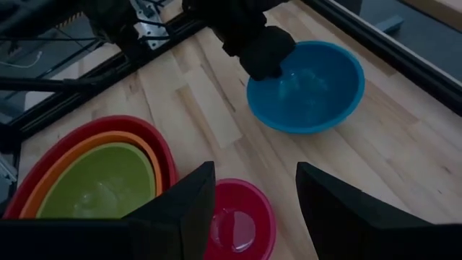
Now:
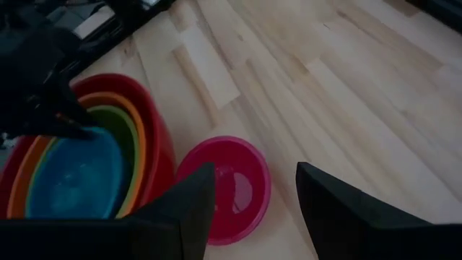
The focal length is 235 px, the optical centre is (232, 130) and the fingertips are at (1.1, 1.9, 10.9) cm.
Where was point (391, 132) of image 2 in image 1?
[379, 179]
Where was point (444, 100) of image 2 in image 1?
[421, 151]
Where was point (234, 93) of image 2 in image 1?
[236, 134]
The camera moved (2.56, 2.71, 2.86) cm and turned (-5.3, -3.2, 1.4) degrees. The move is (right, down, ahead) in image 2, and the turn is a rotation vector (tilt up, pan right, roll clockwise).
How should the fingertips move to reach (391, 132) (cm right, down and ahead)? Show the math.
Same point in image 1: (379, 179)
Lens distortion: small
Without the rotation = (379, 179) rotated by (5.3, 3.2, -1.4) degrees = (397, 154)
Disparity in y = 154 − 132 = 22 px
Pixels from centre = 154 − 130 = 24 px
Depth = (focal length × move down − pixels from centre × move ahead) / disparity = (235 × 2.71 − 24 × 2.86) / 22 = (636.85 − 68.64) / 22 = 568.21 / 22 = 25.8 cm
Right of the camera ≈ 17.7 cm
Down from the camera ≈ 0.2 cm
From the fingertips = (right, down, depth) − fingertips = (17.7, 0.2, 25.8) − (1.1, 1.9, 10.9) = (16.6, -1.7, 14.9) cm
Between the fingers? no
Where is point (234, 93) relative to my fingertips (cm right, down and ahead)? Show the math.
Same point in image 1: (236, 134)
Lens distortion: small
Without the rotation = (236, 134) rotated by (5.3, 3.2, -1.4) degrees = (249, 112)
Disparity in y = 112 − 93 = 19 px
Pixels from centre = 112 − 130 = -18 px
Depth = (focal length × move down − pixels from centre × move ahead) / disparity = (235 × 2.71 − (-18) × 2.86) / 19 = (636.85 − (-51.48)) / 19 = 688.33 / 19 = 36.2 cm
Right of the camera = (x − centre x) × depth / focal length = (234 − 232) × 36.2 / 235 = 0.3 cm
Down from the camera = (y − centre y) × depth / focal length = (93 − 130) × 36.2 / 235 = -5.7 cm
From the fingertips = (right, down, depth) − fingertips = (0.3, -5.7, 36.2) − (1.1, 1.9, 10.9) = (-0.8, -7.6, 25.3) cm
Between the fingers? no
